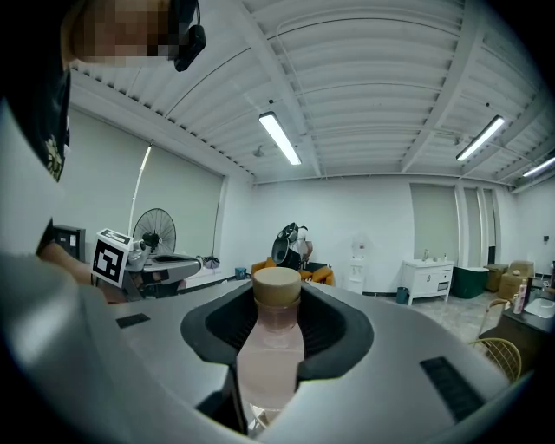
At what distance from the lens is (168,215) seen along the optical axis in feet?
4.74

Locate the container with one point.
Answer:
[275, 347]

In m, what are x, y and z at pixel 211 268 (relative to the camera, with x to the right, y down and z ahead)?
(-1.483, 1.125, 2.705)

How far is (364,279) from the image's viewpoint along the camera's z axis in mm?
2410

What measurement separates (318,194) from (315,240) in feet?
3.70

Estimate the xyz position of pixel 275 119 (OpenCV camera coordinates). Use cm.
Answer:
(-1.6, -112.8, 128.8)

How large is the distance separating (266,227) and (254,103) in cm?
282.1

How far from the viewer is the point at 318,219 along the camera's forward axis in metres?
3.07

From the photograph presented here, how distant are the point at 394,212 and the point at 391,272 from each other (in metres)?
1.31

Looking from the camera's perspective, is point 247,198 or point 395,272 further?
point 247,198

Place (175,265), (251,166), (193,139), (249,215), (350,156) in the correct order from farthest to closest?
(249,215)
(251,166)
(350,156)
(193,139)
(175,265)

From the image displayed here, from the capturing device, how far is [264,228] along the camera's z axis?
362.2cm

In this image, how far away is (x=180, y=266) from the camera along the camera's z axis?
200mm

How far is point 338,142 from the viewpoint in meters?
2.06

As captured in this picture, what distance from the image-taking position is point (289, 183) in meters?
3.54

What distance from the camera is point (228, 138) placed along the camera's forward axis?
2.17 meters

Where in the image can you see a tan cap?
[277,285]

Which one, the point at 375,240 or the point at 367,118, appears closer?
the point at 367,118

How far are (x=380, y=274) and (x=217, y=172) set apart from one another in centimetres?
441.5
